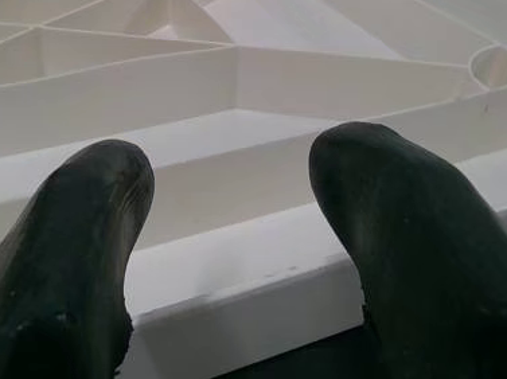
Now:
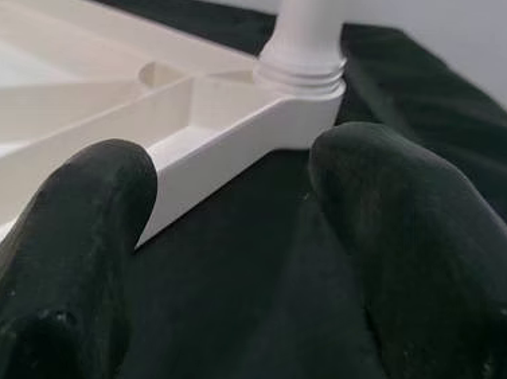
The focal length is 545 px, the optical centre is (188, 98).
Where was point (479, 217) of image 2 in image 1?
on the gripper
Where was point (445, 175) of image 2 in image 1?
on the gripper
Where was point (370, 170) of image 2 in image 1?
on the gripper
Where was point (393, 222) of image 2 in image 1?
on the gripper
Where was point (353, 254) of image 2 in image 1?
on the gripper
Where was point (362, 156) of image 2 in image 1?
on the gripper
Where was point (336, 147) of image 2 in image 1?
on the gripper
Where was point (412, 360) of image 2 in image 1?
on the gripper
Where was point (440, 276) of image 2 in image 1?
on the gripper
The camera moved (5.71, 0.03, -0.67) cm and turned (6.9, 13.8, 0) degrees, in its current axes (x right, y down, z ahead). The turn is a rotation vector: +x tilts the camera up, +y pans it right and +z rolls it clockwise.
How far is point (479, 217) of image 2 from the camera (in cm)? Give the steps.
Match in image 1: it moves with the camera, so can't triangulate
Depth ≈ 6.6 cm
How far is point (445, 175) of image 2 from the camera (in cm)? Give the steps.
Match in image 1: it moves with the camera, so can't triangulate
Depth ≈ 7.5 cm
